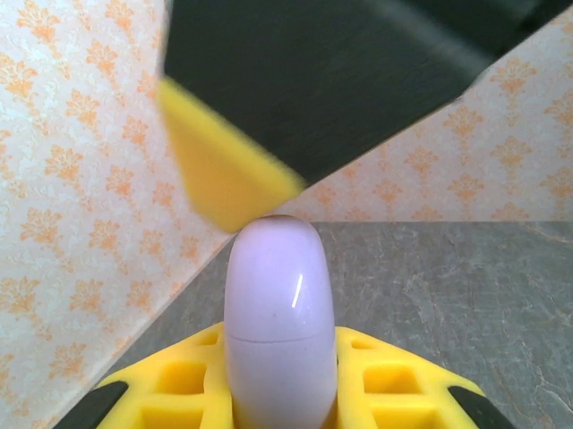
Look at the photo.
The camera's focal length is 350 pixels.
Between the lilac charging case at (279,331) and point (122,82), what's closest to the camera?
lilac charging case at (279,331)

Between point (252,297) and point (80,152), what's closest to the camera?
point (252,297)

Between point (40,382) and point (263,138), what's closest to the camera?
point (263,138)

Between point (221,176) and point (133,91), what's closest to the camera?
point (221,176)

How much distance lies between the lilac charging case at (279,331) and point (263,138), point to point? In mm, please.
33

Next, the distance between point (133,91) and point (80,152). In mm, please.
155

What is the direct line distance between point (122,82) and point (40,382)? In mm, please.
475

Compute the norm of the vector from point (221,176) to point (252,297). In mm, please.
26

